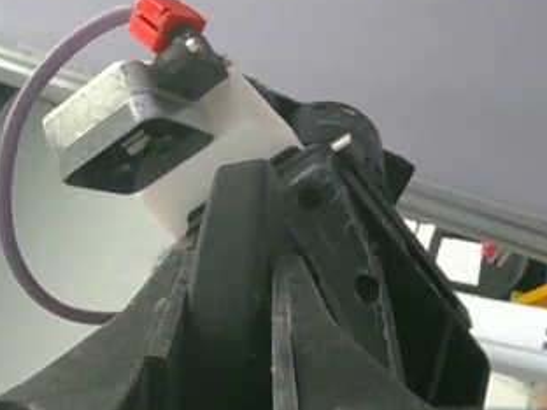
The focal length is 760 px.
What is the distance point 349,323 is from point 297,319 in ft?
0.443

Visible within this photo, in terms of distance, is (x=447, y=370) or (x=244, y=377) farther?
(x=447, y=370)

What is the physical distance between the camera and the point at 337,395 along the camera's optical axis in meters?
0.079

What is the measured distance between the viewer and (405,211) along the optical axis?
2.865 feet

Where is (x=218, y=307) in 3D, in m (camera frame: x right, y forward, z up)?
(-0.008, 0.115, -0.015)

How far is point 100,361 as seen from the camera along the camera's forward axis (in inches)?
3.50

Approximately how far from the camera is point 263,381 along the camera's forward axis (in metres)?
0.107

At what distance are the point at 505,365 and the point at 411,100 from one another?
334 millimetres

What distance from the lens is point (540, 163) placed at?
0.803 metres

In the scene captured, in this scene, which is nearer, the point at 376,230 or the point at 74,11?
the point at 376,230

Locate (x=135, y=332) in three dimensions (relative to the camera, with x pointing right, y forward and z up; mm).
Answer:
(-18, 99, -16)

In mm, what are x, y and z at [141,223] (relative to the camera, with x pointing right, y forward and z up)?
(-603, 3467, -81)

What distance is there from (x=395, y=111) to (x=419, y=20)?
125mm

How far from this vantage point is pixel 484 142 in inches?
31.66

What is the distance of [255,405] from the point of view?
106 mm

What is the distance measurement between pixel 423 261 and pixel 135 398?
199mm

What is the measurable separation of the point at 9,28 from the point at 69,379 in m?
0.891

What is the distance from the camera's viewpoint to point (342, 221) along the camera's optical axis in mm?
239

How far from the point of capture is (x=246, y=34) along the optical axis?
0.787 m

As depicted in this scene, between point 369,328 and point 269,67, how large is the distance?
2.017 feet

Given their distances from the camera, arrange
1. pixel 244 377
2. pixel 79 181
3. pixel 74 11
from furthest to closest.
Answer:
pixel 74 11 > pixel 79 181 > pixel 244 377

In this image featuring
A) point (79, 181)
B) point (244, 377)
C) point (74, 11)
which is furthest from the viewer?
point (74, 11)
